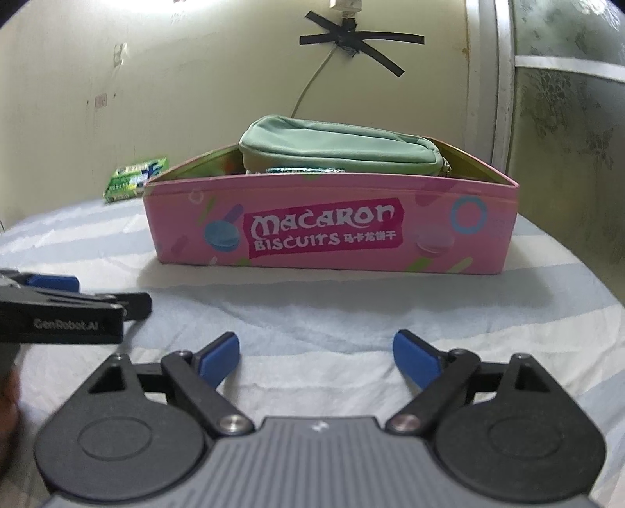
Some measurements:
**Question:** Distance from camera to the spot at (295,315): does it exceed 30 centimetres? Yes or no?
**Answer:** No

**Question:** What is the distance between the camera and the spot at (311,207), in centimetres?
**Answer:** 18.5

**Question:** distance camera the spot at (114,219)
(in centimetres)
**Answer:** 33.3

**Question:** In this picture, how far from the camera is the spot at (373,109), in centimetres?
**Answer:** 46.7

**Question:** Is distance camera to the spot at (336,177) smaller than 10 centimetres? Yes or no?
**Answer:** No

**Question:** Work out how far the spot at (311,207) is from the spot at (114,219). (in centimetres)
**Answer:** 32.1

